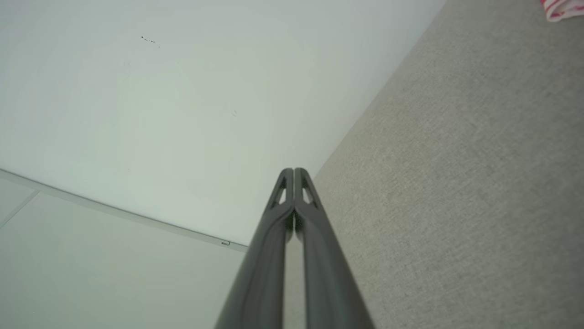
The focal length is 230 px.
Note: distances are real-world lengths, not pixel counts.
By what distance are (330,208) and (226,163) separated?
1.570 ft

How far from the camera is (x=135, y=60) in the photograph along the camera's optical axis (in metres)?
0.563

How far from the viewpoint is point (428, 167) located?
0.217 metres

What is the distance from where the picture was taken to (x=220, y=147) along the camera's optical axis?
71.4 centimetres

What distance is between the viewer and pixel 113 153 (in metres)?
0.754

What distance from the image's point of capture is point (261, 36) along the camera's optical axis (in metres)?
0.515

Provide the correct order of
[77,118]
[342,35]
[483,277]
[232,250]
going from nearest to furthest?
[483,277] < [342,35] < [77,118] < [232,250]

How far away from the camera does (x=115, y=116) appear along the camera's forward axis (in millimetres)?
664

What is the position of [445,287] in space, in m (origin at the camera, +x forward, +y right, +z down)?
(0.164, 0.116, 0.095)

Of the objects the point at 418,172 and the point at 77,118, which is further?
the point at 77,118

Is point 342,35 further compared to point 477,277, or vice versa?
point 342,35

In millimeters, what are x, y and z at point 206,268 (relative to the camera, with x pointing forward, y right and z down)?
(968, -370, 466)

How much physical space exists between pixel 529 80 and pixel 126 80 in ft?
2.571

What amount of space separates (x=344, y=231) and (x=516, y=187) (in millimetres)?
196

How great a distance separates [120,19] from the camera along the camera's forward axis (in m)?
0.510

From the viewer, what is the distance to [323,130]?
0.650 m

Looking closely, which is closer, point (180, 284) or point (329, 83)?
point (329, 83)

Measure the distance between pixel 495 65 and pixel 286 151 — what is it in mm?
555

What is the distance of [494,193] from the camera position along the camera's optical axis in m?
0.156

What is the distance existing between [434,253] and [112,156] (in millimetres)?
946

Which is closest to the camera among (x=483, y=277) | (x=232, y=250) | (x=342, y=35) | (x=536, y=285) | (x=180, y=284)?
(x=536, y=285)

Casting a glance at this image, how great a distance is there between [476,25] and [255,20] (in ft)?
1.380

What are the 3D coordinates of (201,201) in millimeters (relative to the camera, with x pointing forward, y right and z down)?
(873, -352, 154)
